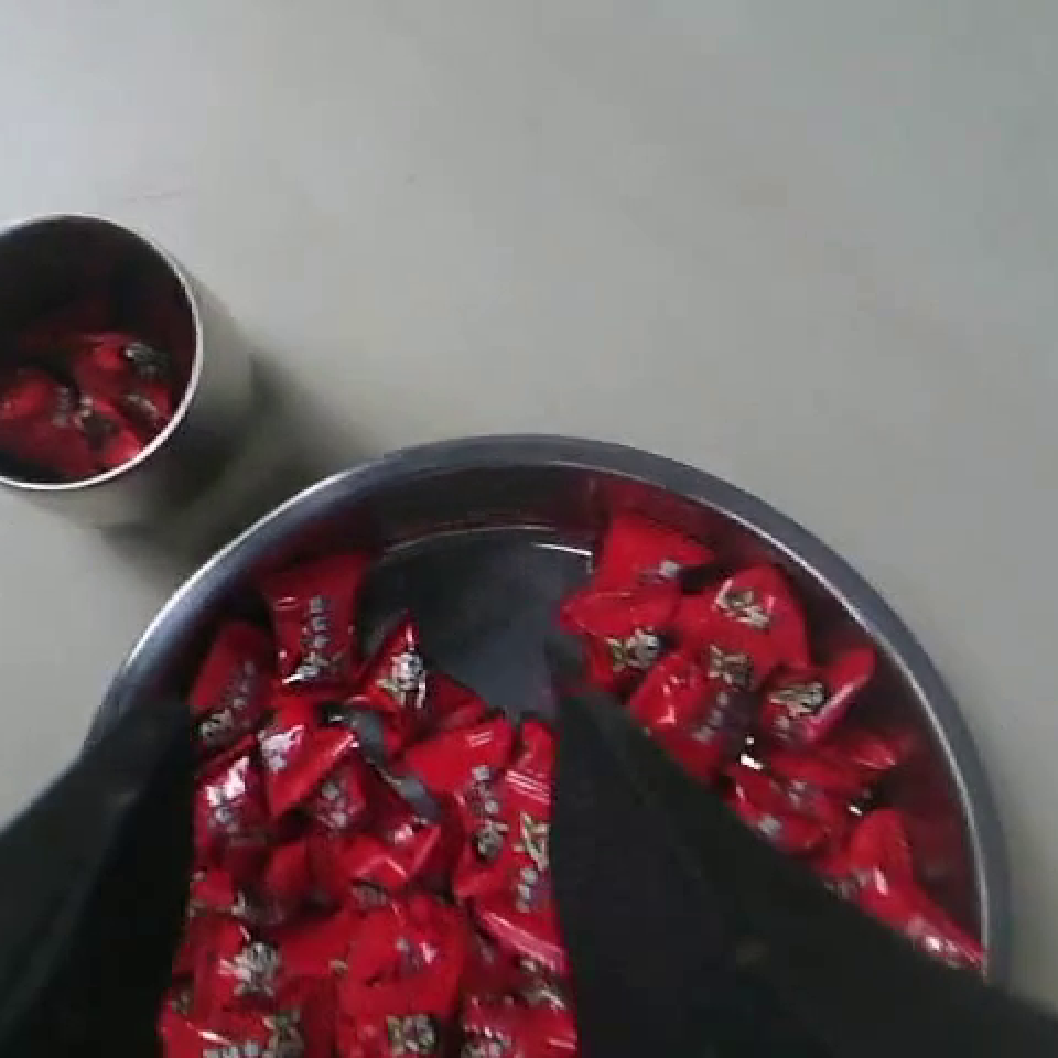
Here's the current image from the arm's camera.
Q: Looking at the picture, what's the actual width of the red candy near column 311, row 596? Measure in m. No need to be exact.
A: About 0.02m, judging by the image.
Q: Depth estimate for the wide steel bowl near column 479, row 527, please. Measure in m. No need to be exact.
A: About 0.31m from the camera.
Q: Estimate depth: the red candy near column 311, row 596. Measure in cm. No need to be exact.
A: Approximately 29cm.
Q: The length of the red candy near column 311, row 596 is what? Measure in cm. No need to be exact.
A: around 3cm
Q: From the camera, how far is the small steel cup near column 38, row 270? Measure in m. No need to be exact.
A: It's 0.27m away.
